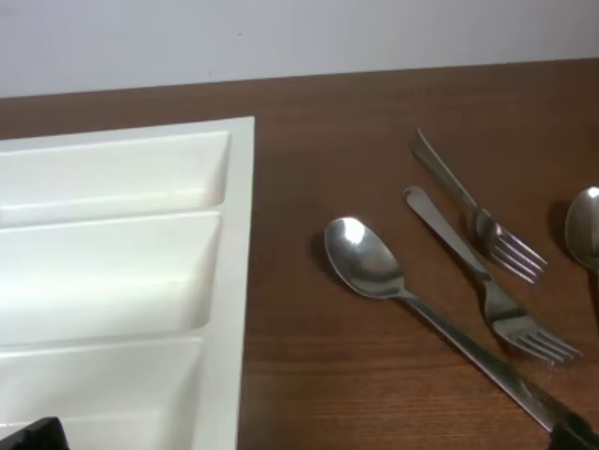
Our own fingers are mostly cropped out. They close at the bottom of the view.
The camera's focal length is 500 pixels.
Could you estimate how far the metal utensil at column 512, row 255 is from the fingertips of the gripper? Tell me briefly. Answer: The metal utensil at column 512, row 255 is 11.0 inches away.
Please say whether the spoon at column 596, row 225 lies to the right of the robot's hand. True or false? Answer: true
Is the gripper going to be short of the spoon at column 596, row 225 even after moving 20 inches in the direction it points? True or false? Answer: false
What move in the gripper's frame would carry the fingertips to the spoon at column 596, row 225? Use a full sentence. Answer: Shift 7.6 inches to the right, 1.7 inches down and 9.4 inches forward.
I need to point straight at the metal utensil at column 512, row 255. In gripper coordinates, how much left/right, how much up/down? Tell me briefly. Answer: You'd move 5.4 inches to the right and 2.5 inches down.
